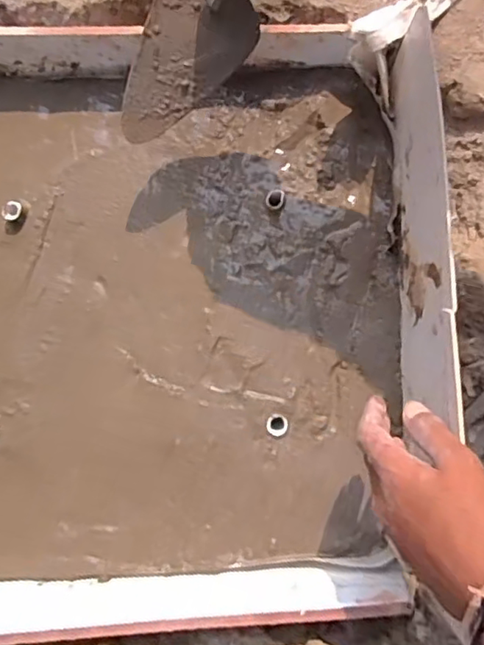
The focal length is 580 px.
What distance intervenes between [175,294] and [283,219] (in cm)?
12.4

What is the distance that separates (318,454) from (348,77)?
1.183ft

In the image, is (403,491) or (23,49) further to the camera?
(23,49)

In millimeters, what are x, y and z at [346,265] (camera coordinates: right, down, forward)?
(102, -58, 546)

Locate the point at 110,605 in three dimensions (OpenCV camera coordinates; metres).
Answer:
(-0.097, 0.210, 0.542)

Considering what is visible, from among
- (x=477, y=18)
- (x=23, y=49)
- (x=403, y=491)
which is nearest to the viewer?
(x=403, y=491)

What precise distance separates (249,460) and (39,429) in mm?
192

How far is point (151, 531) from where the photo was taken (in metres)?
0.569

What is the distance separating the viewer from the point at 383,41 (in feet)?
1.440

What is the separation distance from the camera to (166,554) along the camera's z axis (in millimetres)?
568

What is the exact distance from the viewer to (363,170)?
0.540 metres

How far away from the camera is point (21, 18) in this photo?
57.4 cm

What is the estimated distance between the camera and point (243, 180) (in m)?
0.560

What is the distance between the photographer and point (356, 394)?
1.793 ft

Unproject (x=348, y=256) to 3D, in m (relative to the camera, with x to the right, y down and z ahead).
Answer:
(0.103, -0.067, 0.545)

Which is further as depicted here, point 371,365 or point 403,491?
point 371,365

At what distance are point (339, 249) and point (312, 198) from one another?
2.24 inches

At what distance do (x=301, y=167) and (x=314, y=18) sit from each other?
15.3cm

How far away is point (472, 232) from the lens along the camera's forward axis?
21.09 inches

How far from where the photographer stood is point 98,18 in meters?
0.559

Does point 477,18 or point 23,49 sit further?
point 23,49

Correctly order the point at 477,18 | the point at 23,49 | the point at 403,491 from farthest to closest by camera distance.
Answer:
the point at 23,49 → the point at 477,18 → the point at 403,491

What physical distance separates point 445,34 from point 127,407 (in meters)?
0.464
